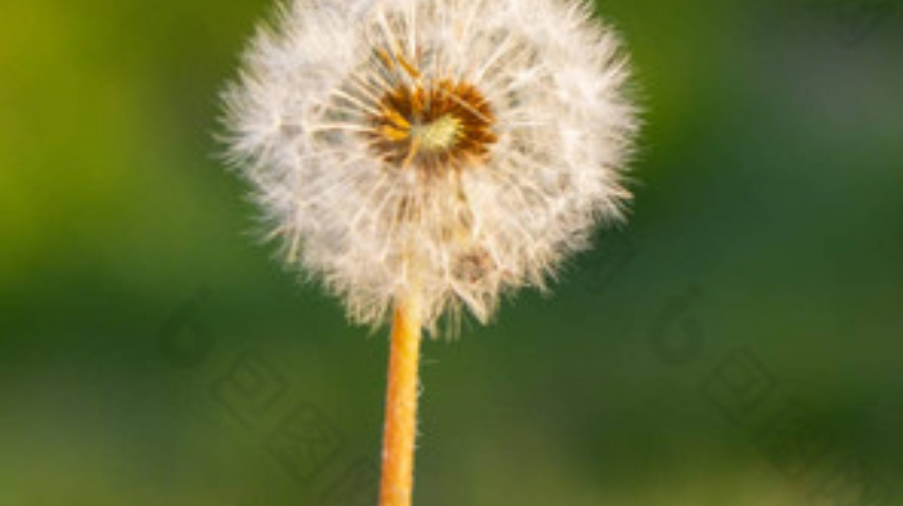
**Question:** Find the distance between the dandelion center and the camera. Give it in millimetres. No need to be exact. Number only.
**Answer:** 238

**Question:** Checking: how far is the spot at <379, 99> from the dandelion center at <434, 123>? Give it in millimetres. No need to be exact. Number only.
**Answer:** 7

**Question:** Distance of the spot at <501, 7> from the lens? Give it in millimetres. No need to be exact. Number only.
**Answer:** 249

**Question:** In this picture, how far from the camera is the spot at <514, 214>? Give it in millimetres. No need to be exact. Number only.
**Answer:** 243

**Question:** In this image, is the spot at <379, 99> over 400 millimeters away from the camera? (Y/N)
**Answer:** N.

